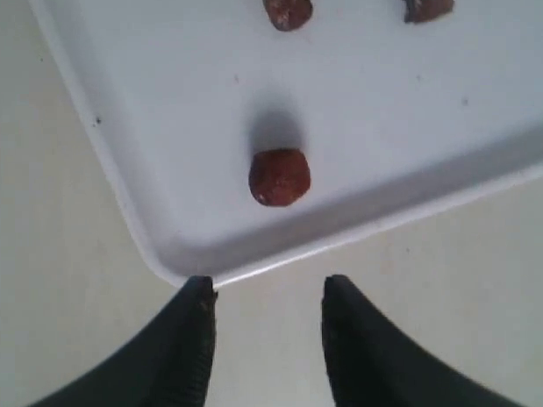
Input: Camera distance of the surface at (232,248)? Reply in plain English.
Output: I'd estimate 0.225 metres.
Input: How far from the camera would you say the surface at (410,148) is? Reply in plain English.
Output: The depth is 0.209 metres.
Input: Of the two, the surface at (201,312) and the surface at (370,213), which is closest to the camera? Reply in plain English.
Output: the surface at (201,312)
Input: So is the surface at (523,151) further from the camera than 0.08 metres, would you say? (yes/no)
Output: yes
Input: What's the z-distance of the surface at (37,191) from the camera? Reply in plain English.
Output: The surface at (37,191) sits about 0.224 metres away.
